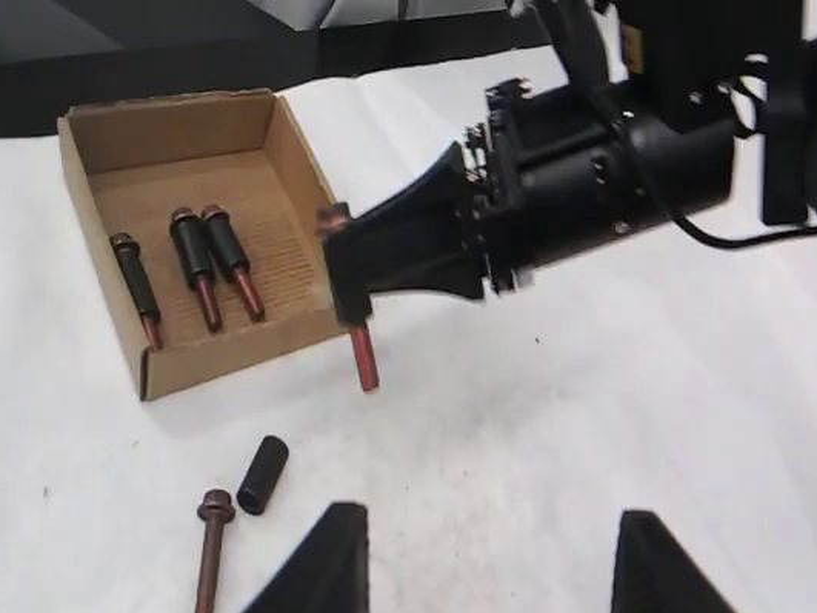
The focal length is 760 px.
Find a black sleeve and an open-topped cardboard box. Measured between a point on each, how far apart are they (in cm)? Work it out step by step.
Black sleeve: at (263, 473), depth ≈ 37.6 cm
Open-topped cardboard box: at (240, 351), depth ≈ 40.0 cm
Gap across the image ≈ 6.3 cm
Depth gap = 40.0 - 37.6 = 2.4 cm
Distance = sqrt(gap across the image^2 + depth gap^2) = sqrt(6.3^2 + 2.4^2) = 6.7 cm
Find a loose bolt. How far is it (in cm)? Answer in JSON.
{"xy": [205, 567], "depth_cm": 34.7}
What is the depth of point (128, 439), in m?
0.374
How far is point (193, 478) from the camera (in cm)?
37.3
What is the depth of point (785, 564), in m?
0.475
